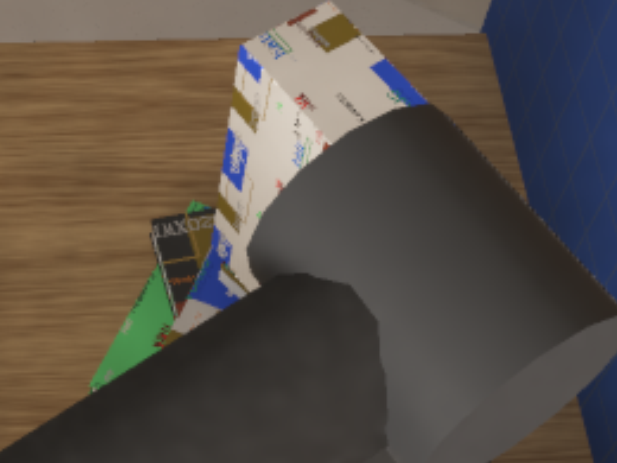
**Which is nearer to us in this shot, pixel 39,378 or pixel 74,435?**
Pixel 74,435

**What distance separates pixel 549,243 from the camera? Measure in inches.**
13.0 in

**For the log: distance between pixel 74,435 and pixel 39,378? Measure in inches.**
25.9 in

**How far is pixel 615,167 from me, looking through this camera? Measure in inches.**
36.6 in

